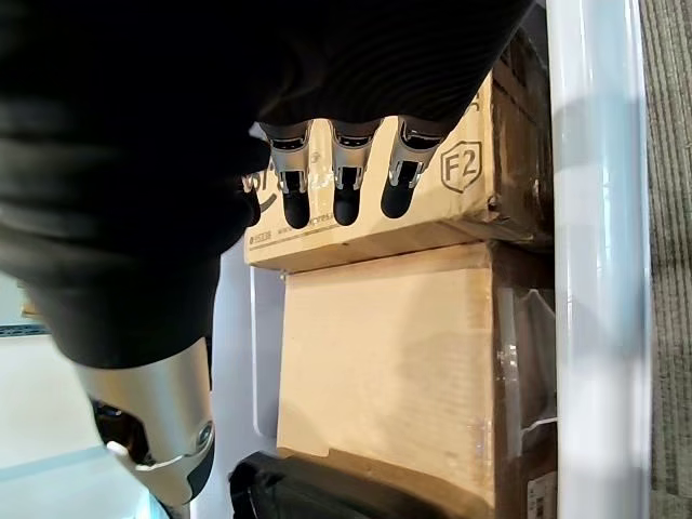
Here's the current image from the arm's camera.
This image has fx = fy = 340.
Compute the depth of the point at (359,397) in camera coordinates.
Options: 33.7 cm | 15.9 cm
33.7 cm
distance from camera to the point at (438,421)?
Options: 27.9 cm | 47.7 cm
27.9 cm
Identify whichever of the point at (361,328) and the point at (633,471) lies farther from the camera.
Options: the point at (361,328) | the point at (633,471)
the point at (361,328)
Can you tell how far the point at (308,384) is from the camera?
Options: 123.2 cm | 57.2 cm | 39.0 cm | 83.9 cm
39.0 cm
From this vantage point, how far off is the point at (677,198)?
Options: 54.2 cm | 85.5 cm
54.2 cm
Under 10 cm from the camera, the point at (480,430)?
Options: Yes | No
No
